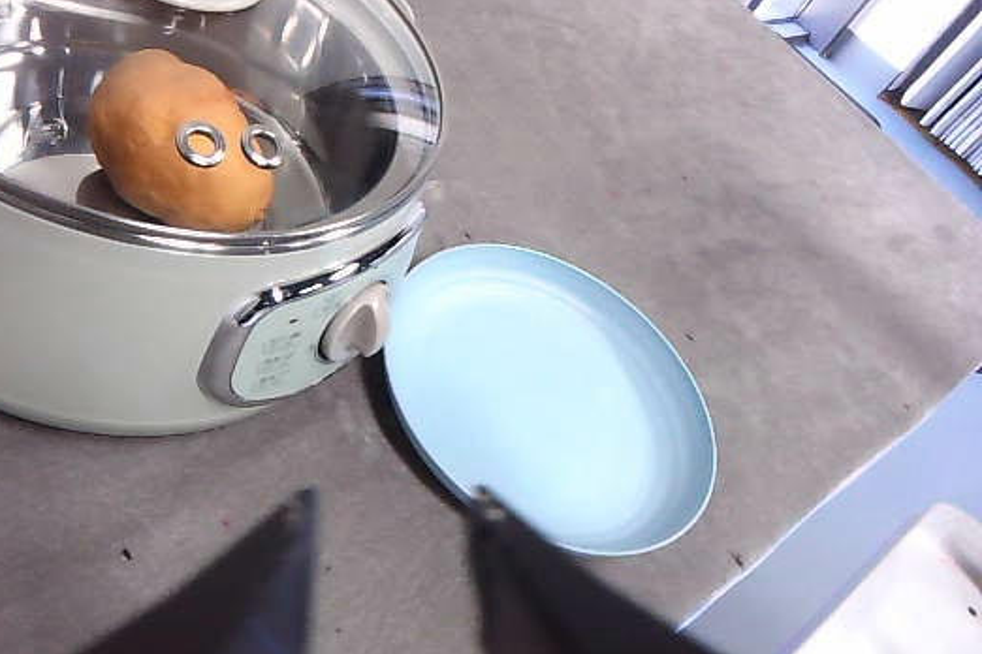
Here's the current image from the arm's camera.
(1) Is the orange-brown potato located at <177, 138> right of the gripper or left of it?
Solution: left
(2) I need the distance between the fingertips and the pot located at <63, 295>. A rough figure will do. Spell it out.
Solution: one hundred ninety-two millimetres
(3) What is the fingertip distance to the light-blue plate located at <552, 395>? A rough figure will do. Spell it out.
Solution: three hundred fifty-eight millimetres
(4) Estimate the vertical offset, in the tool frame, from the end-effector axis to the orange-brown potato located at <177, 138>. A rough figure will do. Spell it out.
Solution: twenty-seven millimetres up
